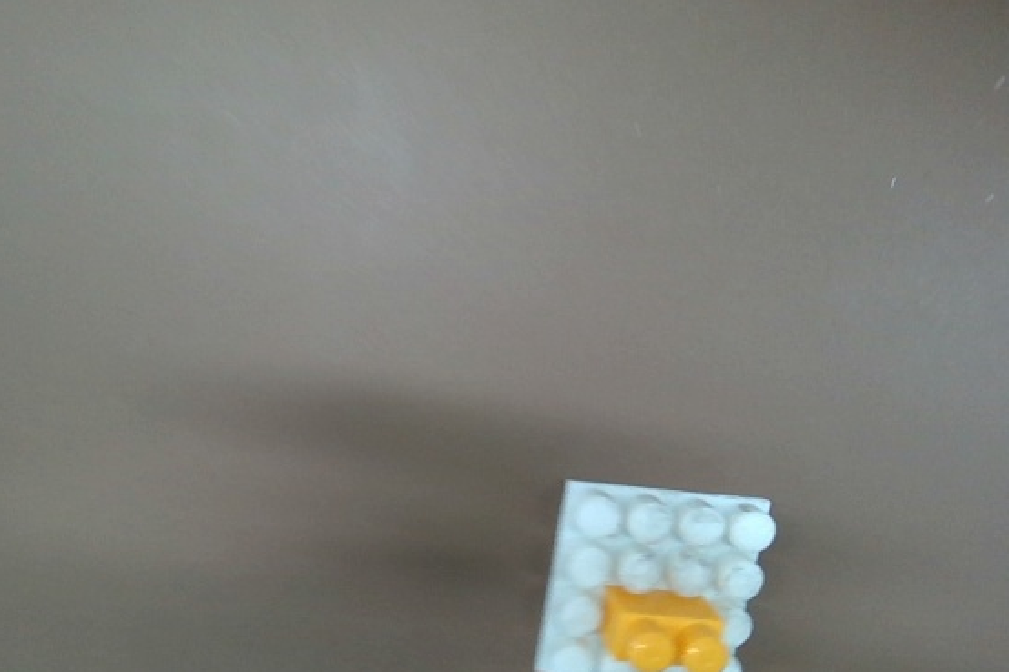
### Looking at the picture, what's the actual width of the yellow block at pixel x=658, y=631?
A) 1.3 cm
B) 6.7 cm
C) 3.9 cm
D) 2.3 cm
B) 6.7 cm

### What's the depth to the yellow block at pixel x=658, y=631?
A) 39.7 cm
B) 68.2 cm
A) 39.7 cm

